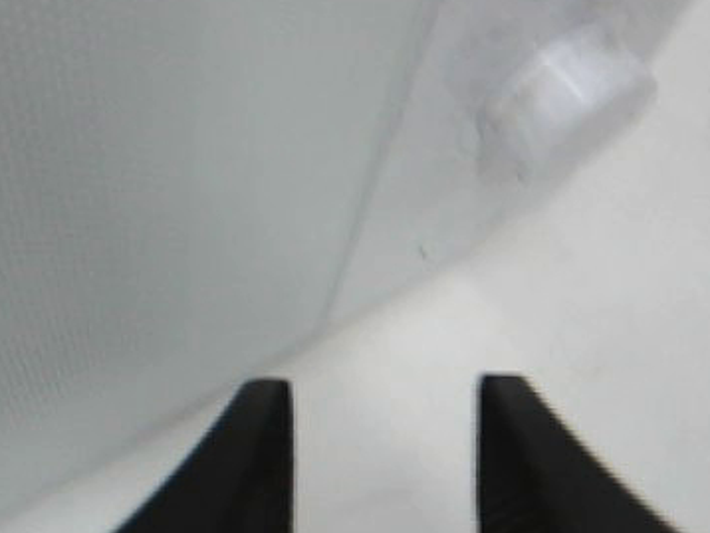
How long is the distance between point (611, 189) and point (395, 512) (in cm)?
13.7

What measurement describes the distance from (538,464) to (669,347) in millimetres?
233

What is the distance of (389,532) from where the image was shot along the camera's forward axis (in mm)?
275

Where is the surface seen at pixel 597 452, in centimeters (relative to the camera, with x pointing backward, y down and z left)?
(-29.4, 5.5, -7.2)

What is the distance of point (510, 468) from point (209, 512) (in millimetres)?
31

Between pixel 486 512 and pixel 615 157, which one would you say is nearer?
pixel 486 512

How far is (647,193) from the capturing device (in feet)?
1.115

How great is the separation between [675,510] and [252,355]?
5.36 inches

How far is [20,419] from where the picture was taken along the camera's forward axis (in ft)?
0.634

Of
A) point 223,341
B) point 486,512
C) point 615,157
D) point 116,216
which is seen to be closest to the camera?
point 486,512

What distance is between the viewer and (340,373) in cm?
29.2

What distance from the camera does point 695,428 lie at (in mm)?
303

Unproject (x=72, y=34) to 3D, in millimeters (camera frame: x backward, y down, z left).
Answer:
(-117, -28, 34)

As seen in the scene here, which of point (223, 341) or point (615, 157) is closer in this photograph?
point (223, 341)

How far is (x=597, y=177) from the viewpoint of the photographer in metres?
0.340

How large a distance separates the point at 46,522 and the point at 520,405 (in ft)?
0.569

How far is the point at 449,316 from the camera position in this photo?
1.001 ft

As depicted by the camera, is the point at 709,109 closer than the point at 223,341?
No

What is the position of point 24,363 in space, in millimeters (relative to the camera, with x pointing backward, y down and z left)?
(-175, 17, 57)

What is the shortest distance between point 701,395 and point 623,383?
0.025m

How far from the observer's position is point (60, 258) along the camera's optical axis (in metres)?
0.154

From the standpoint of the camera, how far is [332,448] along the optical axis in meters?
0.282

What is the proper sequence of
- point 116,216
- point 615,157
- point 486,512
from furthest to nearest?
point 615,157 > point 116,216 > point 486,512
